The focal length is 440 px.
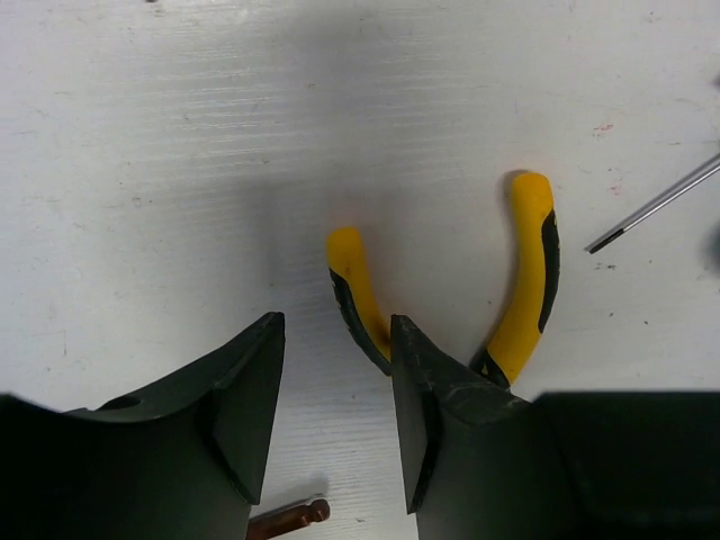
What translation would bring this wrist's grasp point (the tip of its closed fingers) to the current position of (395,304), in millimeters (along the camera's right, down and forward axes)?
(21, -6, 10)

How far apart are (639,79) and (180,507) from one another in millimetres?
151

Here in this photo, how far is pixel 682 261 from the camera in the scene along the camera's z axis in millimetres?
158

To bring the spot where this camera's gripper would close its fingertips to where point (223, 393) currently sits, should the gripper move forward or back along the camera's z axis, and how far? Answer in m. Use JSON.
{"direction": "back", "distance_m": 0.069}

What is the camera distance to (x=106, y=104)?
11.7 cm

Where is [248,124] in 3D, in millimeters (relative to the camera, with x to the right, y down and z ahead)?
(-29, -42, 123)

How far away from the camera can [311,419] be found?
189 millimetres

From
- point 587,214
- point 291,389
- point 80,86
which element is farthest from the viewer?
point 291,389

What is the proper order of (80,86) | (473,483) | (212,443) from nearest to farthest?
(473,483) < (212,443) < (80,86)

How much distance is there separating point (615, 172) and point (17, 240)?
7.44 inches

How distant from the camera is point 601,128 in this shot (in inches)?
5.11

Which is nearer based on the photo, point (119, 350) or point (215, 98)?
point (215, 98)

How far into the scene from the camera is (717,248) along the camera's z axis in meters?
0.16

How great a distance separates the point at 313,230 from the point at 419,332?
0.05 m

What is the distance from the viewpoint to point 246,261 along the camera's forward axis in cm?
14.6

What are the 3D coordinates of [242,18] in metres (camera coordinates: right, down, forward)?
(-0.027, -0.064, 0.109)

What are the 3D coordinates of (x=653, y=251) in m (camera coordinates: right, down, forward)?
(0.107, -0.008, 0.155)

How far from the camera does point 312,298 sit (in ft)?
0.51

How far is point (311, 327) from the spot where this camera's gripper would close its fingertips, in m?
0.02

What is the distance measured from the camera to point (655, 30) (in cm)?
11.7

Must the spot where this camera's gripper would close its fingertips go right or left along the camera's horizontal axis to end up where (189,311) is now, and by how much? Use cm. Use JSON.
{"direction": "left", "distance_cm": 5.2}

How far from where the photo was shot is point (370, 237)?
0.474ft

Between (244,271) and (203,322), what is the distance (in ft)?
0.09

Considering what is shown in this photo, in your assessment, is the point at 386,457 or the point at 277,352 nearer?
the point at 277,352

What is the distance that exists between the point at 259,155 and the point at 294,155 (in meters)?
0.01

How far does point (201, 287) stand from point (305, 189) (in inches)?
1.98

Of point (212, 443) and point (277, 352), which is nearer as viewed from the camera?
point (212, 443)
